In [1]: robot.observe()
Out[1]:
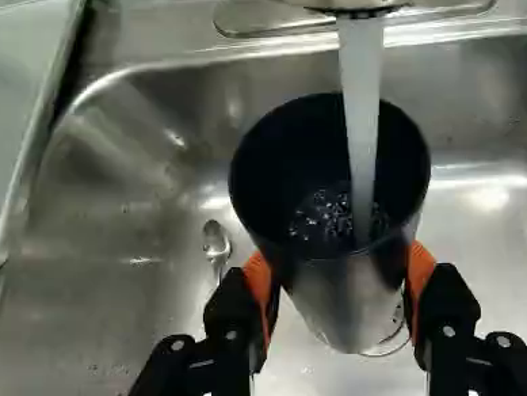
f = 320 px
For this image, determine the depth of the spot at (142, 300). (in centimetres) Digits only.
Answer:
40.8
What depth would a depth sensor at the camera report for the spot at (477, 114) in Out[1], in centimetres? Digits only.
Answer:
32.3
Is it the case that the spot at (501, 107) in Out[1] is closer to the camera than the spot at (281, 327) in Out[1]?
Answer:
Yep.
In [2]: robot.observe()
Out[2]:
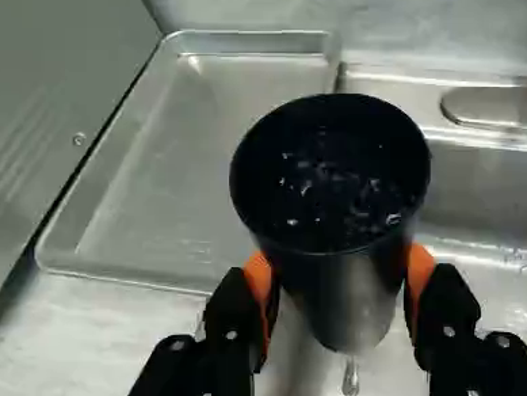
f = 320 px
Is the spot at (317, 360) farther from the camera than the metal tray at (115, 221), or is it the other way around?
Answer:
spot at (317, 360)
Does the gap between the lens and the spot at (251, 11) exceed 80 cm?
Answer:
Nope.
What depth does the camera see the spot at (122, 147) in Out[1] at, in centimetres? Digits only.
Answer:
36.6
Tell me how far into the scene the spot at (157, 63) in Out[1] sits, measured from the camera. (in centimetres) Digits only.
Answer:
32.6
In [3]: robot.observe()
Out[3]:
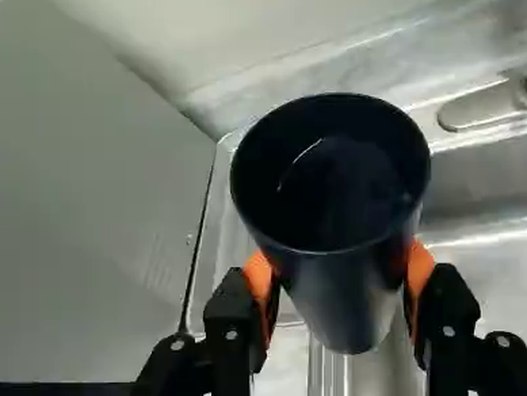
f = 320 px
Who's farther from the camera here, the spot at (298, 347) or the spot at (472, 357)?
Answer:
spot at (298, 347)
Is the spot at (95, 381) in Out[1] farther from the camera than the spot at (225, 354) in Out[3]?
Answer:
Yep.
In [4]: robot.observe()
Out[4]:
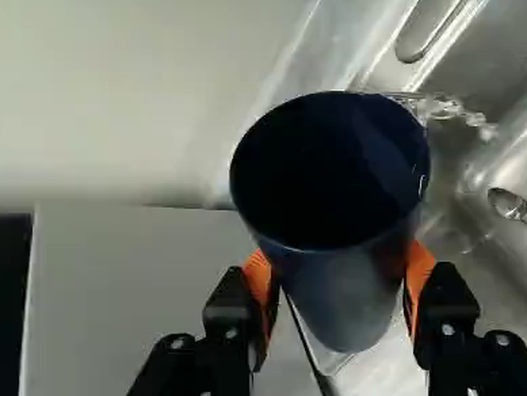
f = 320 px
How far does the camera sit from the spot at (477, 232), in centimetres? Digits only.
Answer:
43.3
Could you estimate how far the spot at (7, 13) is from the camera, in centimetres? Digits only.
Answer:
36.7
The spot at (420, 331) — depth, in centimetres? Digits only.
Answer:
11.9
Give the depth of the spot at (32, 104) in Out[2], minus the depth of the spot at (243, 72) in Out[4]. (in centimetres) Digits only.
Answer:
-14.7
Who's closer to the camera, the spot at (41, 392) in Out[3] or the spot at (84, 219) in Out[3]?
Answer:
spot at (41, 392) in Out[3]
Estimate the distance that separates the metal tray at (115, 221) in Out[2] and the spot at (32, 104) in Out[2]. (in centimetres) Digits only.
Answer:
12.1
